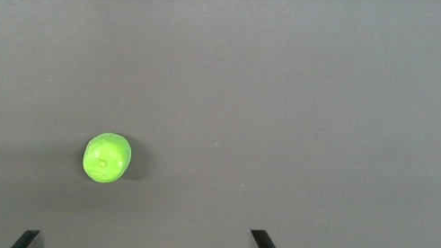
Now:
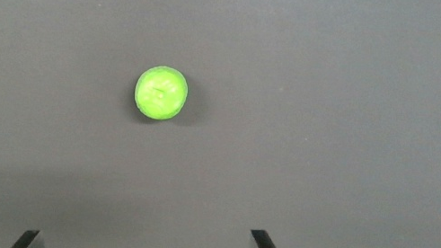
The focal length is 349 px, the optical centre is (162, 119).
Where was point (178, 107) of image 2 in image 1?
[120, 172]
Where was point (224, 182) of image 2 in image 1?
[173, 227]
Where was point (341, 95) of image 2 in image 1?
[272, 147]
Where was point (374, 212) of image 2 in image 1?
[309, 246]
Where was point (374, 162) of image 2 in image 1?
[306, 203]
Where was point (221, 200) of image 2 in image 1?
[172, 243]
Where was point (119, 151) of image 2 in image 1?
[77, 205]
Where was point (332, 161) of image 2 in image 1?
[268, 204]
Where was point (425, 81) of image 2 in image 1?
[345, 130]
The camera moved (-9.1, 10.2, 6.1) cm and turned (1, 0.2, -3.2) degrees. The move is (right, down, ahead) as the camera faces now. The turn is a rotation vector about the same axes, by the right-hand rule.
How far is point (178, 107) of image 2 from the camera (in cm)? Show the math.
In image 1: (120, 172)
Lens distortion: small
Corrected for the turn = (120, 172) rotated by (-1, -0.2, 3.2) degrees = (116, 176)
Disparity in y = 176 − 107 = 69 px
Pixels from centre = 176 − 119 = 57 px
Depth = (focal length × move down − pixels from centre × move ahead) / disparity = (349 × 10.2 − 57 × 6.1) / 69 = (3559.8 − 347.7) / 69 = 3212.1 / 69 = 46.6 cm
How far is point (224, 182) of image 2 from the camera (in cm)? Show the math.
In image 1: (173, 227)
Lens distortion: small
Corrected for the turn = (173, 227) rotated by (-1, -0.2, 3.2) degrees = (166, 234)
Disparity in x = 166 − 224 = -58 px
Pixels from centre = 166 − 162 = 4 px
Depth = (focal length × move right − pixels from centre × move ahead) / disparity = (349 × (-9.1) − 4 × 6.1) / (-58) = (-3175.9 − 24.4) / (-58) = -3200.3 / (-58) = 55.2 cm
